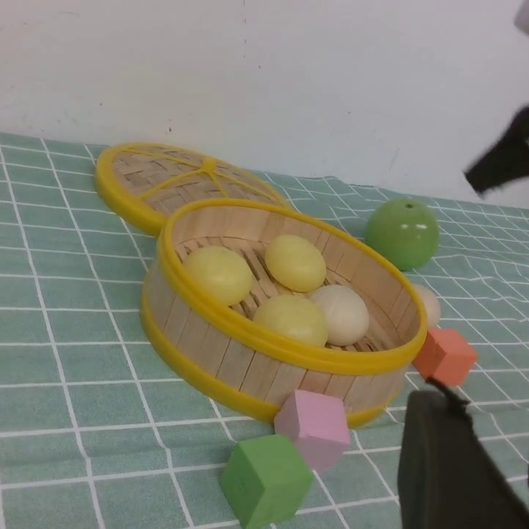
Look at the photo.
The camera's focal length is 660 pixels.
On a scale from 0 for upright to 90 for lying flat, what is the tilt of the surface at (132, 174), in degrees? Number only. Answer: 89
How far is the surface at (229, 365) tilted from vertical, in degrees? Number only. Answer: 2
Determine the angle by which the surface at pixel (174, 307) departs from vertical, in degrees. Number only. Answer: 2
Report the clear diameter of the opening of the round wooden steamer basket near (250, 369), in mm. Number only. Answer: 216
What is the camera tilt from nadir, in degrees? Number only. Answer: 64
